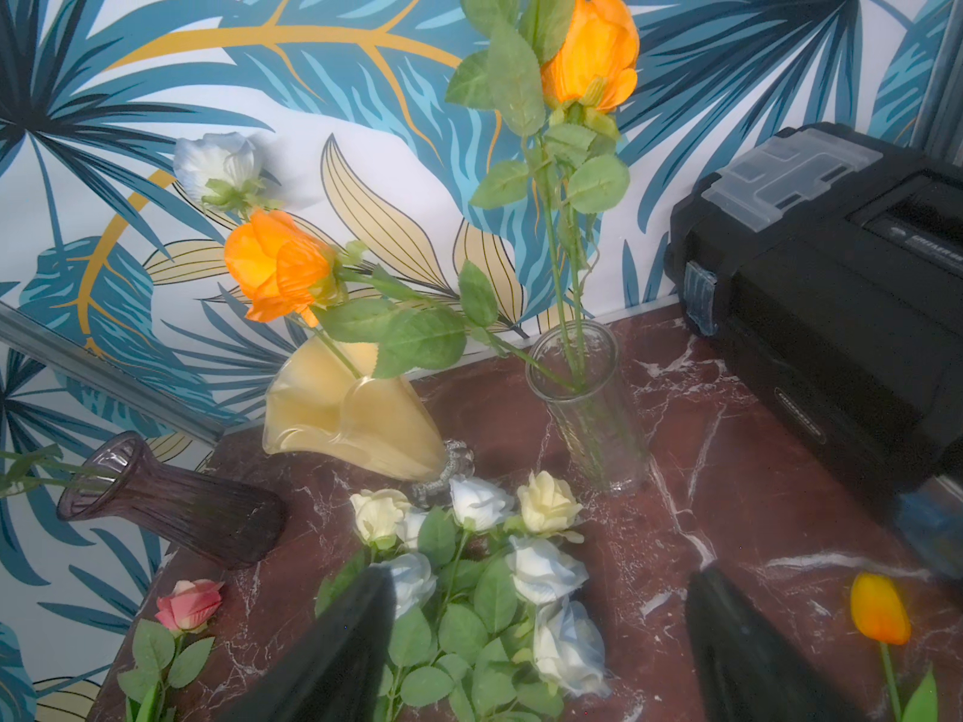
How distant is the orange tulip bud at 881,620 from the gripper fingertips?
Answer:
36.4 centimeters
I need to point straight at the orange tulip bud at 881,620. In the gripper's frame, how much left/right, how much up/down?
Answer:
right by 26.0 centimeters, down by 21.8 centimeters
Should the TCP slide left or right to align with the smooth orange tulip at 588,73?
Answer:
right
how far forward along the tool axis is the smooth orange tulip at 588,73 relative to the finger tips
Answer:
23.7 centimeters
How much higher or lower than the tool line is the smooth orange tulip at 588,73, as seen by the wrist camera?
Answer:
up by 12.1 centimeters
